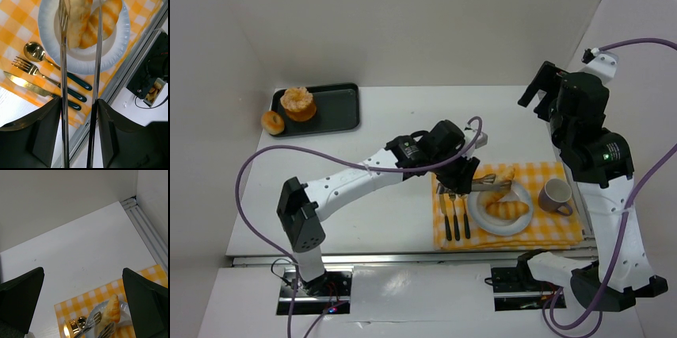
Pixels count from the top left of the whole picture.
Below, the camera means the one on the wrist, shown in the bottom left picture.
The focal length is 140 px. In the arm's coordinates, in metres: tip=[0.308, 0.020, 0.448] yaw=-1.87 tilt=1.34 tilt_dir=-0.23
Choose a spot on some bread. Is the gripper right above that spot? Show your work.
Bread: pixel (113, 309)
Spot straight below the gripper: (114, 302)
Gap right in the image: about -0.006 m
Gap up in the image: about -0.019 m
Image right, in the arm's axes = (cos(yaw), sin(yaw)) = (cos(-1.87), sin(-1.87)) = (-0.295, -0.956)
Image up, in the arm's axes = (-sin(yaw), cos(yaw)) = (0.956, -0.295)
Move = gap right * image right + gap up * image up = -0.006 * (-0.295, -0.956) + (-0.019) * (0.956, -0.295) = (-0.016, 0.011) m
New position = tip + move = (0.308, 0.020) + (-0.016, 0.011) = (0.292, 0.031) m
Length of the move = sqrt((-0.016)^2 + 0.011^2) = 0.019 m
Lined up (within 0.02 m)? 0.019 < 0.02, so yes
